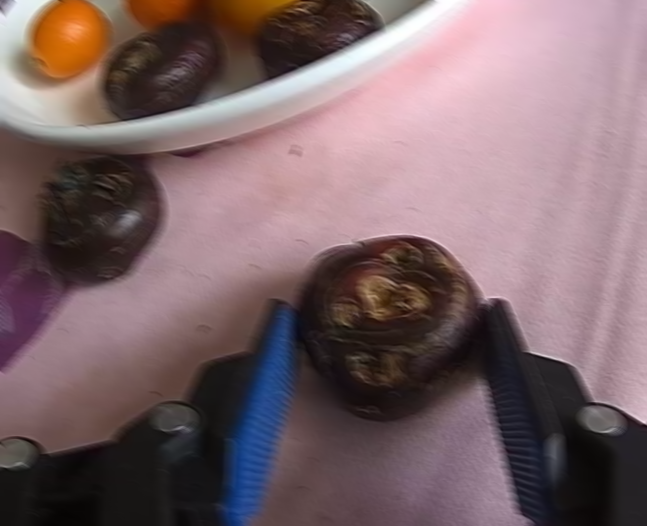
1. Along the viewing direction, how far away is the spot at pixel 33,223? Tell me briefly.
Approximately 0.195 m.
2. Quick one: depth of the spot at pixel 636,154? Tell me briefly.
0.141 m, roughly.
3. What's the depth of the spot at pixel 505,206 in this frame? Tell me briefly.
Estimated at 0.147 m.
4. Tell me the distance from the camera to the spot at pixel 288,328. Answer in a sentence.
The depth is 0.117 m.
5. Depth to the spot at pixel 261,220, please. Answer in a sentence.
It's 0.168 m away.
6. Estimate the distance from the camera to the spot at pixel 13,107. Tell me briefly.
0.181 m, roughly.
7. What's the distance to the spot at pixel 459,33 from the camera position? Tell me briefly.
Depth: 0.190 m.
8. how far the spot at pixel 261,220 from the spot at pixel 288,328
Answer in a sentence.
I'd say 0.059 m.
